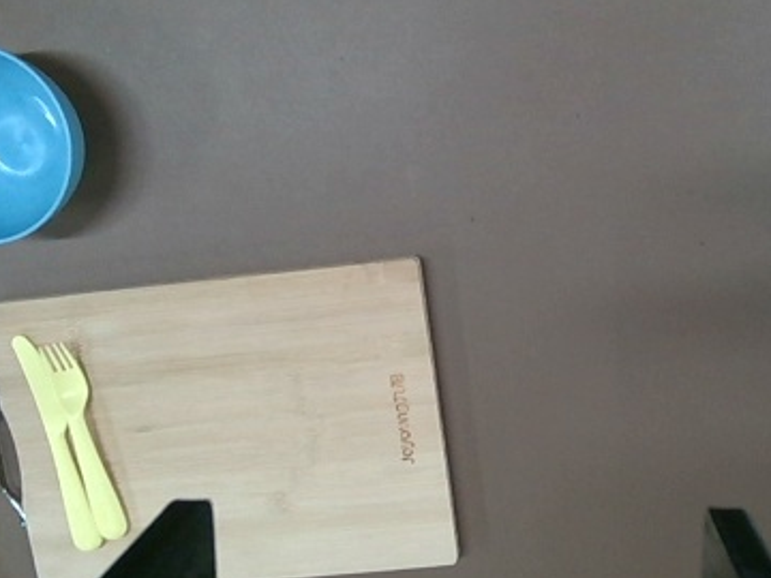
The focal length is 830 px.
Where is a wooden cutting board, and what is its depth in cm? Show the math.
Location: (275, 397)
Opposite edges: (17, 455), (437, 410)
Size in pixels = √((437 - 17)² + (455 - 410)²) = 422 px
Actual size ≈ 32.2 cm
Depth = focal length × actual size / size in pixels = 830 × 32.2 / 422 = 63.3 cm
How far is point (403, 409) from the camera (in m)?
0.615
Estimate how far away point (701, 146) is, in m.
0.596
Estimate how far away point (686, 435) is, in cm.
62.8
